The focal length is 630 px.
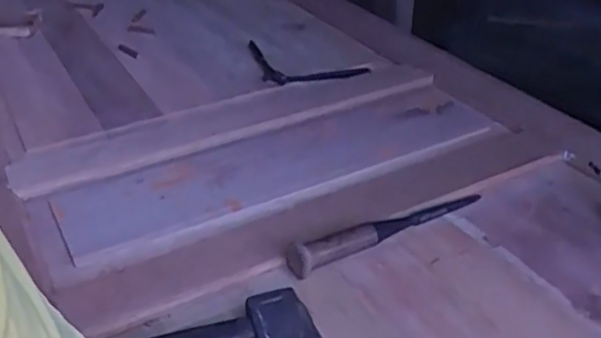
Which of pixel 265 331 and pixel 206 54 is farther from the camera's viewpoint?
pixel 206 54

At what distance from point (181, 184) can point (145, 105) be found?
256mm

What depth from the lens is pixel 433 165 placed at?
1004mm

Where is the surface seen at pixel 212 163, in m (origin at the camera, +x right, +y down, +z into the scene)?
(-0.142, -0.009, 1.021)

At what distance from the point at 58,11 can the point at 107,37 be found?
0.777 ft

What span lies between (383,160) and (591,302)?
0.379m

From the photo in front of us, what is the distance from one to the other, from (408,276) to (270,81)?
0.610 metres

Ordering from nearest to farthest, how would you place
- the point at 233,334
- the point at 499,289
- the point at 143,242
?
the point at 233,334 → the point at 499,289 → the point at 143,242

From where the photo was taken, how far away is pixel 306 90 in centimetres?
122.3

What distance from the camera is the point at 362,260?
0.814 m

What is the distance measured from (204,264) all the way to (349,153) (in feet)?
1.077

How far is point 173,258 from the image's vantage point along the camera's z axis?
0.832 metres

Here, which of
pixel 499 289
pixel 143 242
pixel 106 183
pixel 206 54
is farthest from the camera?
pixel 206 54

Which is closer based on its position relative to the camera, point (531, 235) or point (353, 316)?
point (353, 316)

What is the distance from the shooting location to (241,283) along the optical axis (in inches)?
31.37

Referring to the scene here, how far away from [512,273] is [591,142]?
14.53 inches

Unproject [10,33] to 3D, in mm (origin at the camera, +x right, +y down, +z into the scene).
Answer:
(-684, -319, 1479)

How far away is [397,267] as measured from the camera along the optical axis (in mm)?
810

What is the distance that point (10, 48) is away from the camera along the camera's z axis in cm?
144.2

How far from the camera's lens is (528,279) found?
2.614ft

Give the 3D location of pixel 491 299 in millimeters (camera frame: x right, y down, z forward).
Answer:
(232, 158, 761)

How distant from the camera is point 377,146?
3.471 feet

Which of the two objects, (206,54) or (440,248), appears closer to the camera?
(440,248)
